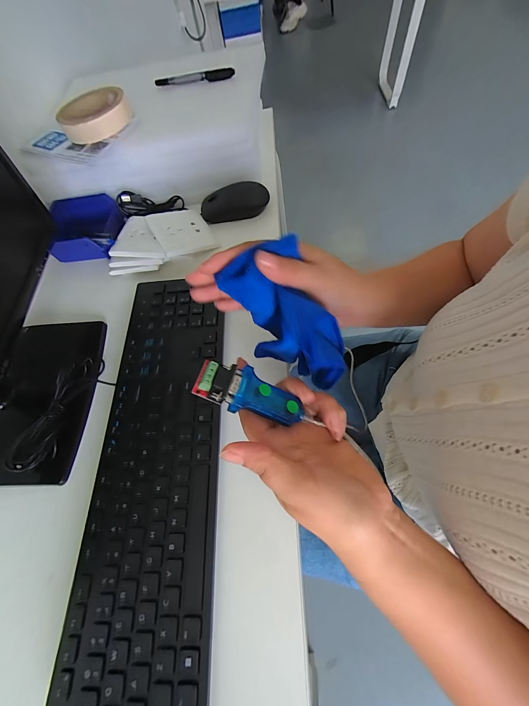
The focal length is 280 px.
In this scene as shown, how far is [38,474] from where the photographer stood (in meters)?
0.31

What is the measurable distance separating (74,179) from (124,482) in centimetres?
46.7

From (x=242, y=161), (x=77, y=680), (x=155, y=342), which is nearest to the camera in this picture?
(x=77, y=680)

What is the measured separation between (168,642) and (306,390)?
227 millimetres

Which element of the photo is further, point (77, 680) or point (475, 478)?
point (77, 680)

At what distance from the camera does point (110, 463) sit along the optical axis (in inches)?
11.13

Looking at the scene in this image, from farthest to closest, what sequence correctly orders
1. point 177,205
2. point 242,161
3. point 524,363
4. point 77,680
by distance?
1. point 177,205
2. point 242,161
3. point 77,680
4. point 524,363

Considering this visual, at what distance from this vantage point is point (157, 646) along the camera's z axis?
0.714 ft

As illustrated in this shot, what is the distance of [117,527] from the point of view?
256 mm

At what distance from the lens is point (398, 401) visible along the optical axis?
11.77 inches

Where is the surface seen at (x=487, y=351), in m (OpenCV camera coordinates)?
(0.158, -0.001, 0.195)

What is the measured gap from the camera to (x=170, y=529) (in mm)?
251

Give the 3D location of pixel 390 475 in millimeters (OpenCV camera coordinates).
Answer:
(165, 161, 361)

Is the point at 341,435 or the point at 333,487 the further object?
the point at 341,435

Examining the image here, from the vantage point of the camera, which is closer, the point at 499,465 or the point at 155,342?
the point at 499,465

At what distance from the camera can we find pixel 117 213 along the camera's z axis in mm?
457

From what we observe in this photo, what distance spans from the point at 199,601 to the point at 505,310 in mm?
325

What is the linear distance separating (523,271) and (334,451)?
0.593 ft

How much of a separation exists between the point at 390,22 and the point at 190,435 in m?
2.39

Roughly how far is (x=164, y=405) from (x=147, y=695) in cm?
22.3

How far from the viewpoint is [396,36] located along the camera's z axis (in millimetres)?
1514

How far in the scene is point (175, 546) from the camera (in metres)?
0.24

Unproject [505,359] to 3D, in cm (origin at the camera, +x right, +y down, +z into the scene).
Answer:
(15.9, 0.4, 18.1)
